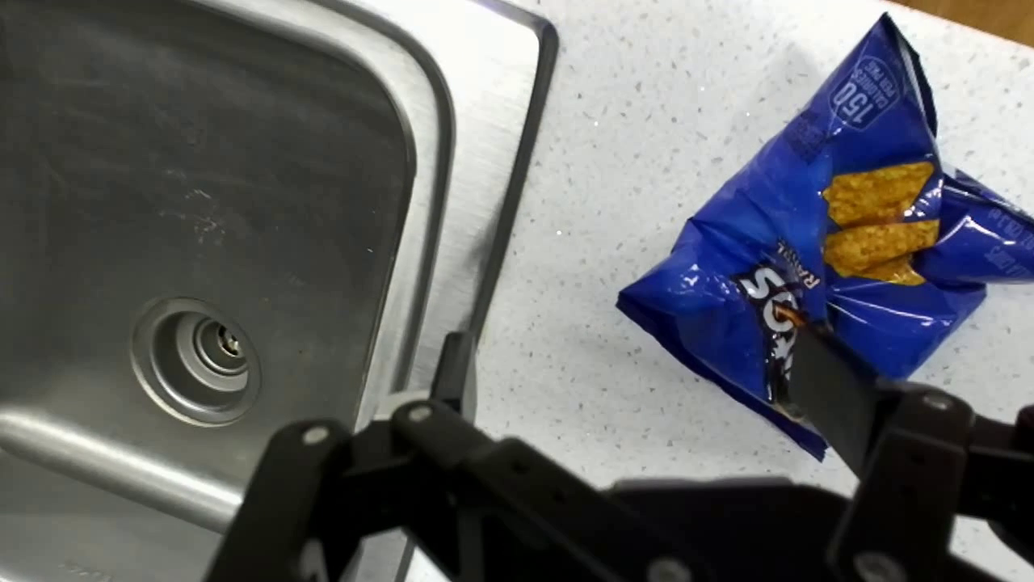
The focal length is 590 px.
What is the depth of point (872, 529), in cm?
7.5
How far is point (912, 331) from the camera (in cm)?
21.7
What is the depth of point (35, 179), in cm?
44.5
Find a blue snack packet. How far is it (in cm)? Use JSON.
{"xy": [852, 237], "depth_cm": 21.3}
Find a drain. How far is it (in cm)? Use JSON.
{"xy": [195, 364], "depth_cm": 52.1}
